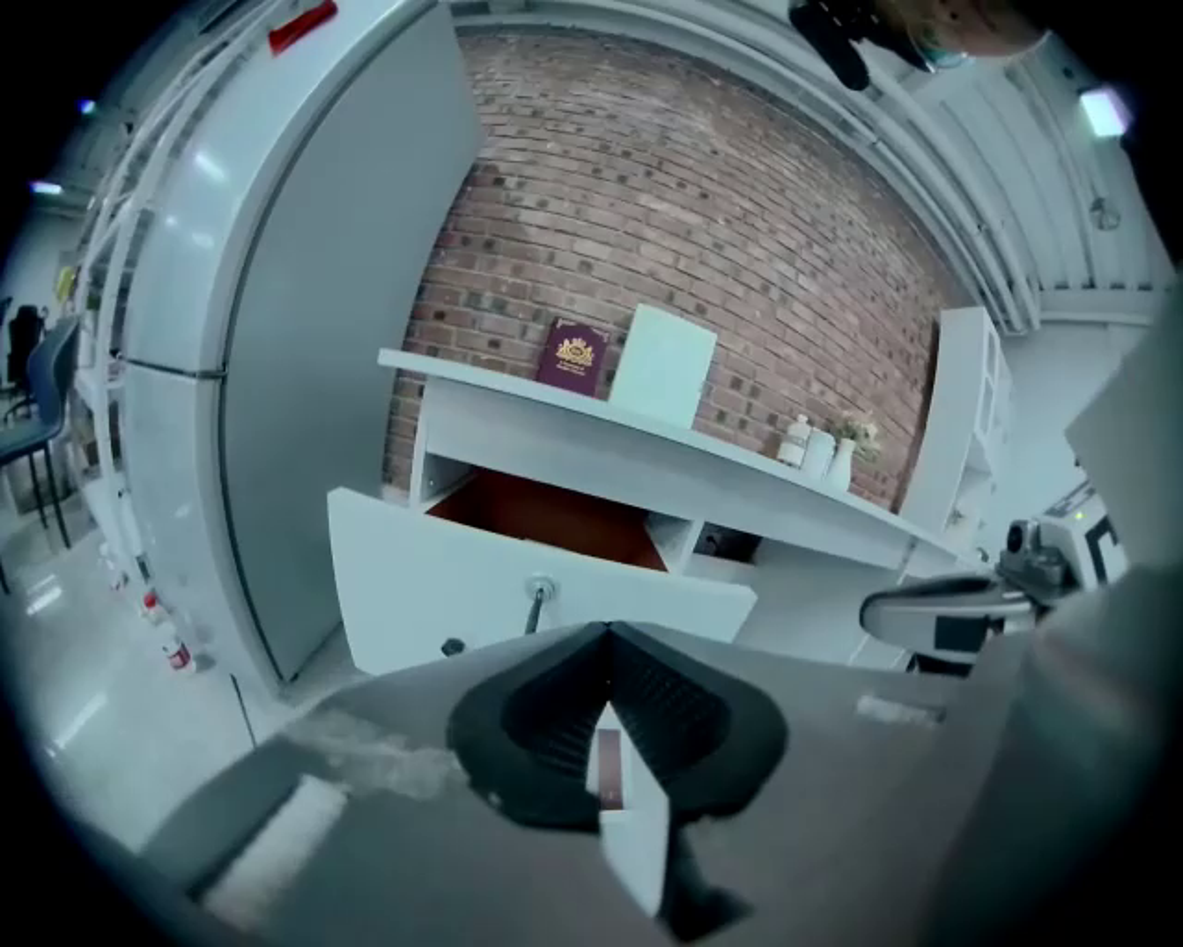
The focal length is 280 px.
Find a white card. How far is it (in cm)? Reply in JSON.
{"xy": [664, 368], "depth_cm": 69.9}
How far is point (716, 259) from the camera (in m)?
0.686
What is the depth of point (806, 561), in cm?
62.6
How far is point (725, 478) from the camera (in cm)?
29.1
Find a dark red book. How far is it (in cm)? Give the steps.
Pixel: (573, 357)
Endpoints: (544, 348), (601, 364)
Span in pixels = sqrt((601 - 544)**2 + (364 - 348)**2) = 59 px
Real span ~ 15.5 cm
Depth = focal length * real span / span in pixels = 280 * 15.5 / 59 = 73.6 cm
